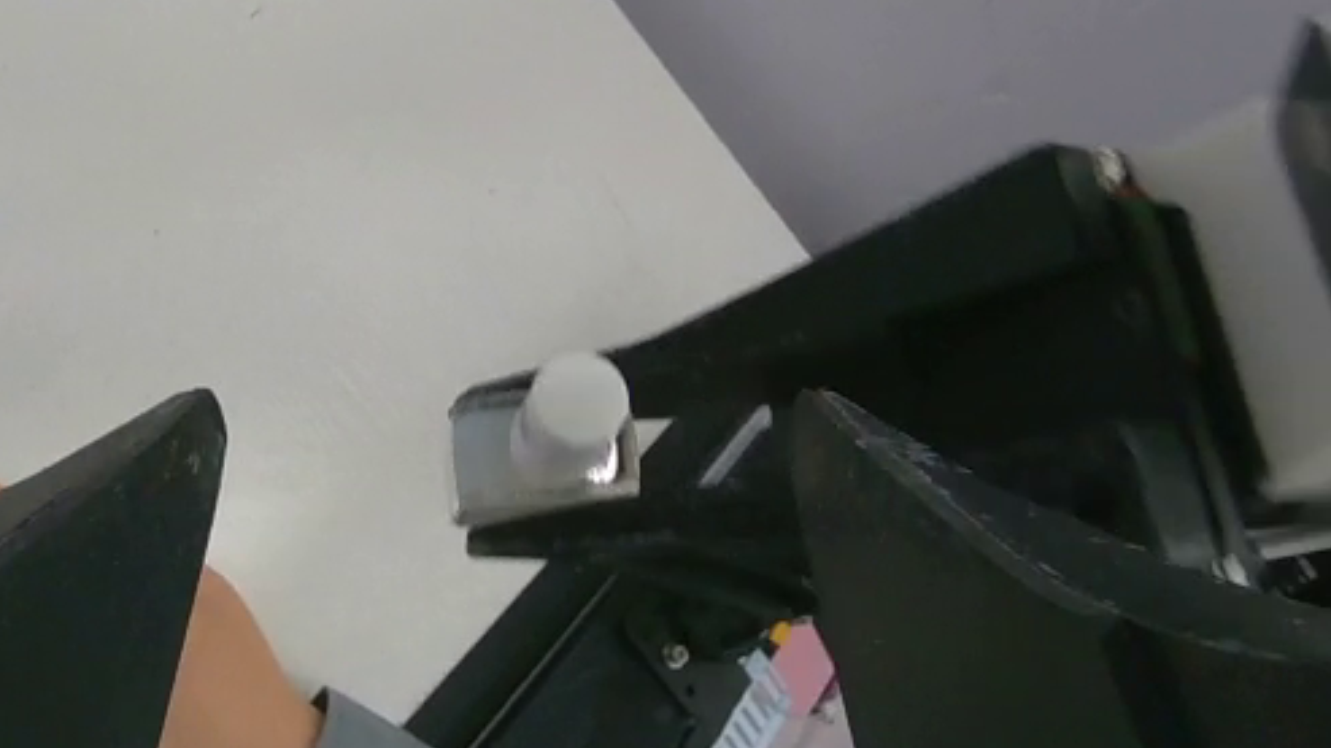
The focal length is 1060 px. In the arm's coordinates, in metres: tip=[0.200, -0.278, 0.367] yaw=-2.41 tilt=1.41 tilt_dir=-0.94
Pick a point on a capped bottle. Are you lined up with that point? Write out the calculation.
Capped bottle: at (560, 430)
Going straight down, the gripper lands at: (42, 696)
Offset right in the image ≈ 0.020 m
Offset up in the image ≈ 0.006 m
Image right, in the arm's axes = (cos(yaw), sin(yaw)) = (cos(-2.41), sin(-2.41)) = (-0.744, -0.668)
Image up, in the arm's axes = (-sin(yaw), cos(yaw)) = (0.668, -0.744)
Move = offset right × image right + offset up × image up = 0.020 × (-0.744, -0.668) + 0.006 × (0.668, -0.744) = (-0.011, -0.018) m
New position = tip + move = (0.200, -0.278) + (-0.011, -0.018) = (0.189, -0.296) m
Length of the move = √((-0.011)² + (-0.018)²) = 0.021 m
Lined up (within 0.02 m)? 0.021 ≥ 0.02, so no
